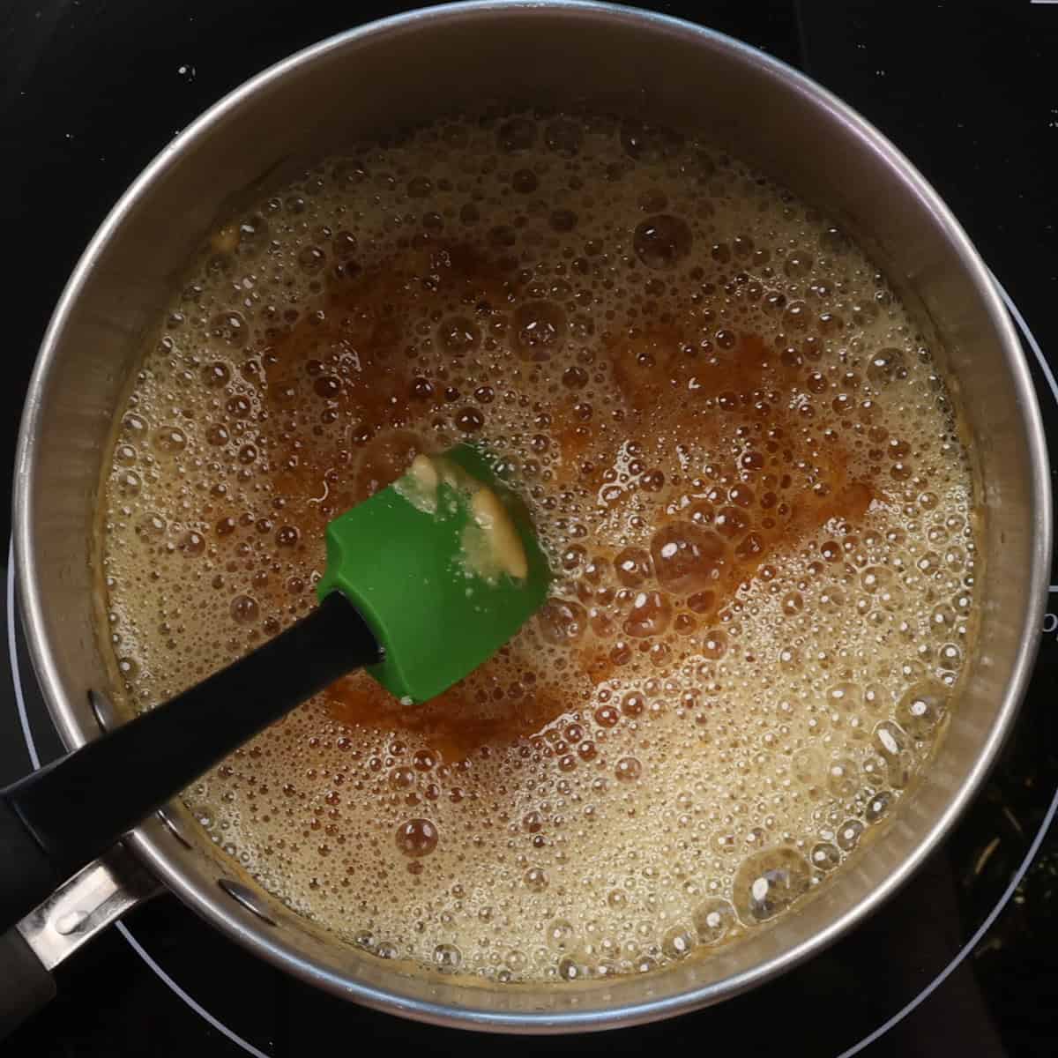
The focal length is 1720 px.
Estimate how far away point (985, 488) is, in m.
0.359
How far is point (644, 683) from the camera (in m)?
0.365
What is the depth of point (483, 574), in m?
0.349
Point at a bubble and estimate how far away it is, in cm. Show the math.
Position in the image: (687, 556)
Edges: (651, 543), (721, 569)
Size in pixels = √((721 − 651)² + (569 − 543)²) = 75 px
True size ≈ 1.6 cm
Depth = focal length × true size ÷ size in pixels = 1720 × 1.6 ÷ 75 = 36.7 cm
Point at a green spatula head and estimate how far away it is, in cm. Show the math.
Position in the image: (437, 569)
Edges: (406, 703), (469, 446)
Size in pixels = √((469 − 406)² + (703 − 446)²) = 265 px
True size ≈ 5.3 cm
Depth = focal length × true size ÷ size in pixels = 1720 × 5.3 ÷ 265 = 34.4 cm
